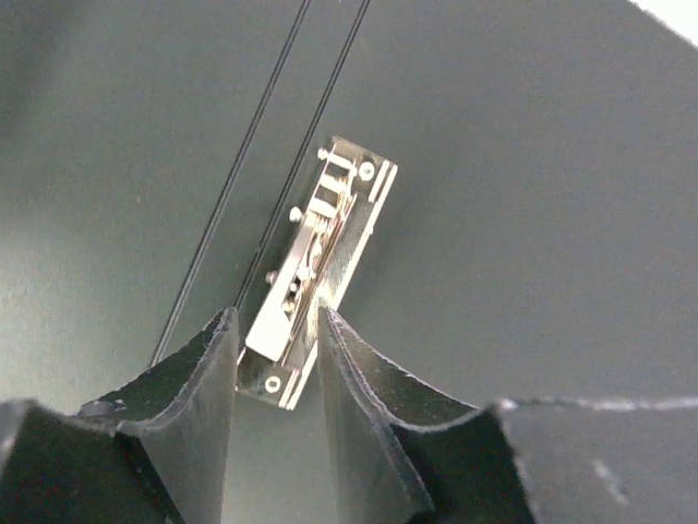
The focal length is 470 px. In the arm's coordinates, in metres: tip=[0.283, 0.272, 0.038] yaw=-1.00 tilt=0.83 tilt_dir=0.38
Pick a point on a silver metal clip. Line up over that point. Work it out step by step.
Silver metal clip: at (336, 218)
Spot straight below the gripper: (264, 305)
Error right in the image ≈ 0.028 m
Error up in the image ≈ 0.031 m
Image right, in the arm's axes = (cos(yaw), sin(yaw)) = (cos(-1.00), sin(-1.00)) = (0.540, -0.841)
Image up, in the arm's axes = (-sin(yaw), cos(yaw)) = (0.841, 0.540)
Move = error right × image right + error up × image up = 0.028 × (0.540, -0.841) + 0.031 × (0.841, 0.540) = (0.041, -0.007) m
Target = tip + move = (0.283, 0.272) + (0.041, -0.007) = (0.324, 0.265) m
Length of the move = √(0.041² + (-0.007)²) = 0.042 m
Lined up before moving (within 0.02 m)? 0.042 ≥ 0.02, so no
